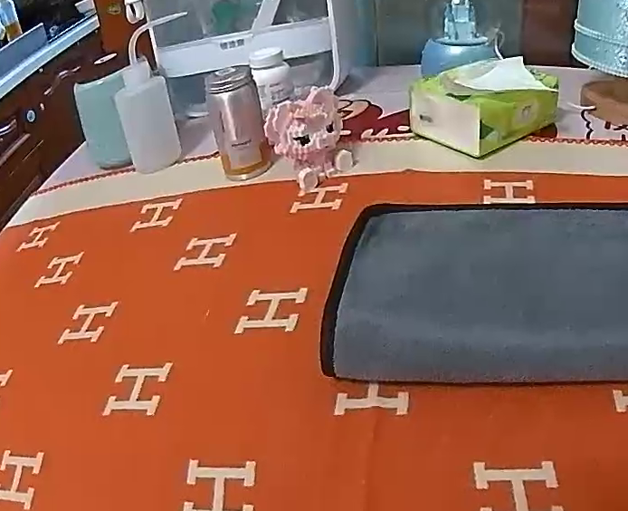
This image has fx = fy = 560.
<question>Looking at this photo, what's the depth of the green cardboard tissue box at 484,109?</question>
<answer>505 mm</answer>
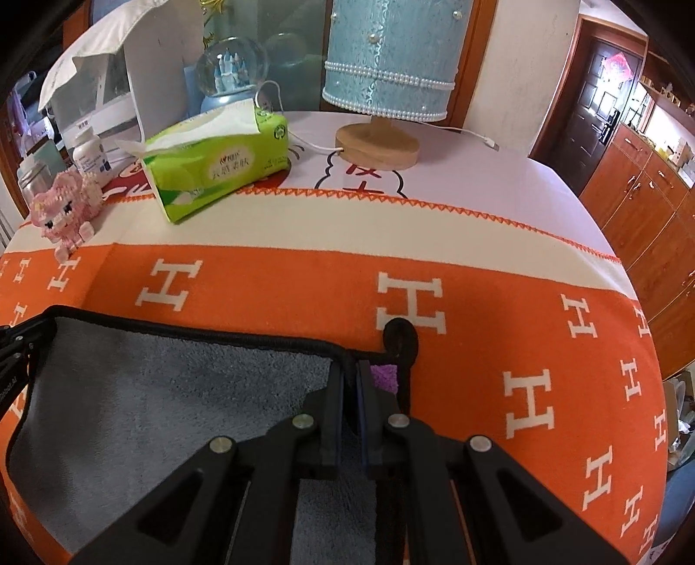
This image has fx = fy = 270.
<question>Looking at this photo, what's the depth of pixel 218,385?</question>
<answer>119 mm</answer>
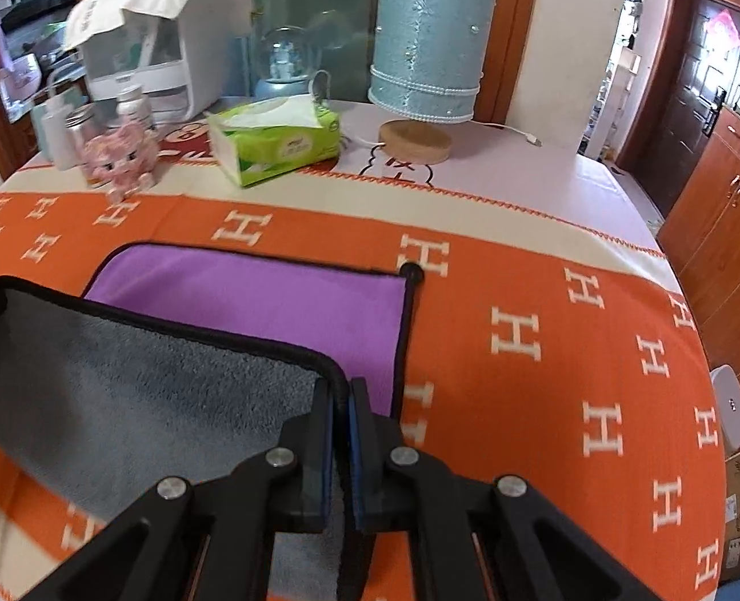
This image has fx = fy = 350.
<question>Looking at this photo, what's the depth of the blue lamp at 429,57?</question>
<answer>305 mm</answer>
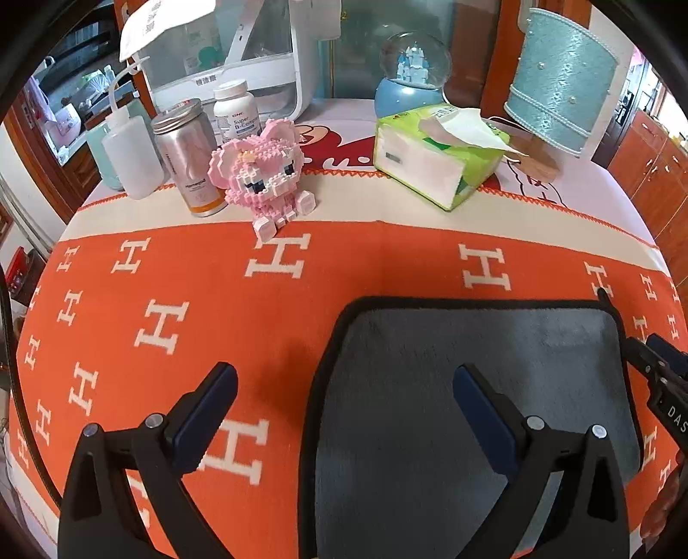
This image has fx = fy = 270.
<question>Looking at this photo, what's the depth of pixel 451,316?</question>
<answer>174 mm</answer>
